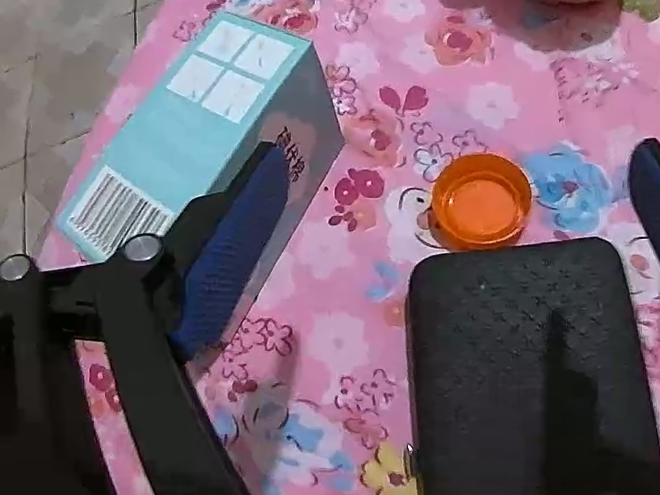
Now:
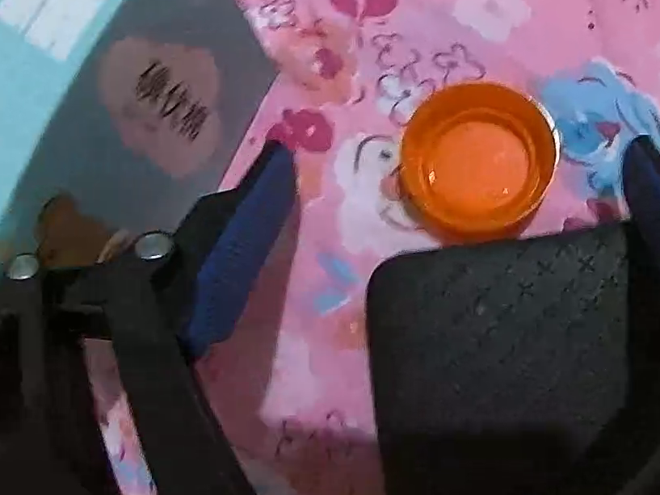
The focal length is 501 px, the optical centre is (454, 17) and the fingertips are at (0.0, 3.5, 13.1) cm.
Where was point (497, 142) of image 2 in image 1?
[494, 192]
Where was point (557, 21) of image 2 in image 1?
[537, 115]
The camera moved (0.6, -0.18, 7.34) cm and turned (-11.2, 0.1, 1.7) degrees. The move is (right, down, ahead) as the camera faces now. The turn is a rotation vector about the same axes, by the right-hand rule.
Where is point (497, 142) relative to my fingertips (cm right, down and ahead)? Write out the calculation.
Same point in image 1: (494, 192)
Lens distortion: too large to triangulate
Depth ~ 12.9 cm
Right of the camera = (x - centre x) * depth / focal length = (497 - 454) * 12.9 / 501 = 1.1 cm
Down from the camera = (y - centre y) * depth / focal length = (142 - 17) * 12.9 / 501 = 3.2 cm
From the fingertips = (right, down, depth) - fingertips = (1.1, 3.2, 12.9) - (0.0, 3.5, 13.1) = (1.1, -0.3, -0.2) cm
If I closed now, would that point be between the fingertips? yes
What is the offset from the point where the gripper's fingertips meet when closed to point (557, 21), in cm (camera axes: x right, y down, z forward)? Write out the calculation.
Same point in image 1: (537, 115)
Lens distortion: small
With the camera's turn undone = (537, 115) rotated by (11.2, -0.1, -1.7) degrees = (536, 13)
Shift in x = 536 - 557 = -21 px
Pixels from centre = 536 - 454 = 82 px
Depth = (focal length * move right - pixels from centre * move ahead) / shift = (501 * 0.6 - 82 * 7.34) / (-21) = (300.6 - 601.88) / (-21) = -301.28 / (-21) = 14.3 cm
Right of the camera = (x - centre x) * depth / focal length = (557 - 454) * 14.3 / 501 = 2.9 cm
Down from the camera = (y - centre y) * depth / focal length = (21 - 17) * 14.3 / 501 = 0.1 cm
From the fingertips = (right, down, depth) - fingertips = (2.9, 0.1, 14.3) - (0.0, 3.5, 13.1) = (2.9, -3.4, 1.2) cm
If I closed now, would that point be between the fingertips? no
